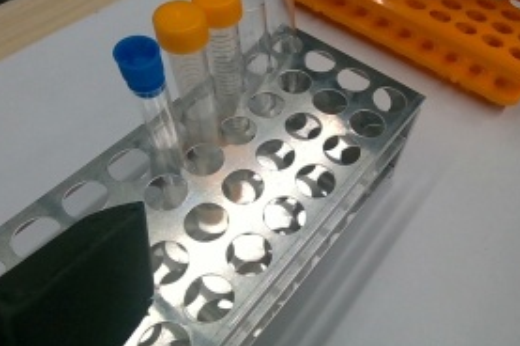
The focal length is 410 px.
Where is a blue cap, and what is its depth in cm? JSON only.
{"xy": [136, 51], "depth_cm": 14.9}
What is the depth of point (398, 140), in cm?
24.6
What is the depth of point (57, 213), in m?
0.169
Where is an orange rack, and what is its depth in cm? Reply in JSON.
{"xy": [475, 23], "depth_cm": 31.8}
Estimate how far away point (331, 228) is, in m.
0.210
